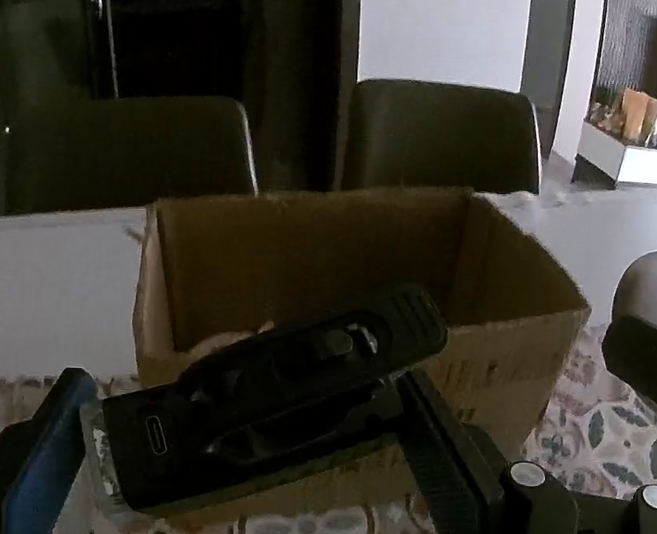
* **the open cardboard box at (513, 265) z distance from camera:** 312 millimetres
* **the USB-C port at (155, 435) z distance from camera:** 89 millimetres
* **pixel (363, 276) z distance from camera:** 360 millimetres
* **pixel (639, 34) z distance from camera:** 2265 millimetres
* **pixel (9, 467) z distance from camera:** 67 millimetres
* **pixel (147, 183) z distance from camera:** 629 millimetres
